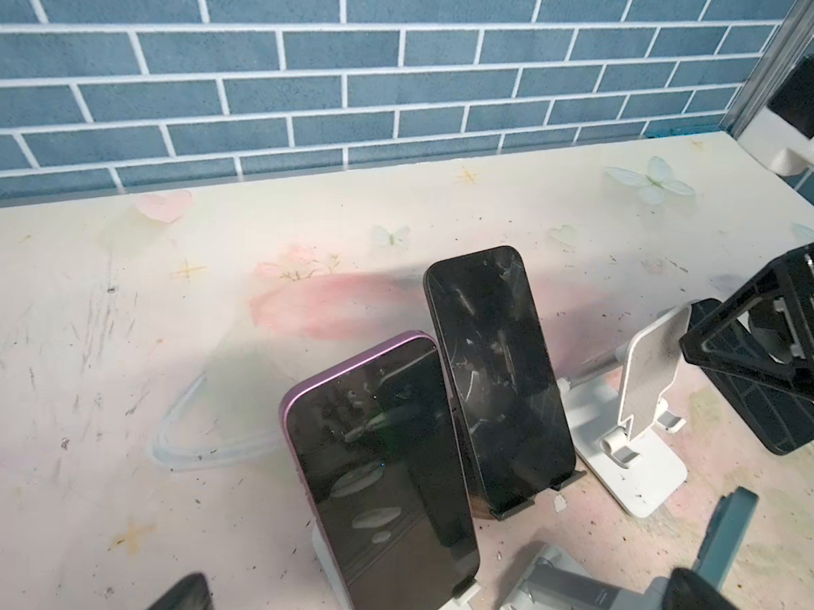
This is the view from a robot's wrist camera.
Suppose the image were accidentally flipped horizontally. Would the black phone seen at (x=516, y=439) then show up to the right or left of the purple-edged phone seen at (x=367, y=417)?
left

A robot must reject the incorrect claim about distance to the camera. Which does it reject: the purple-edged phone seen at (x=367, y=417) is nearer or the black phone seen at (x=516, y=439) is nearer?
the black phone is nearer

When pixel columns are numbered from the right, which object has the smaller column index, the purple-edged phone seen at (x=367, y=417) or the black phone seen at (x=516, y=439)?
the black phone

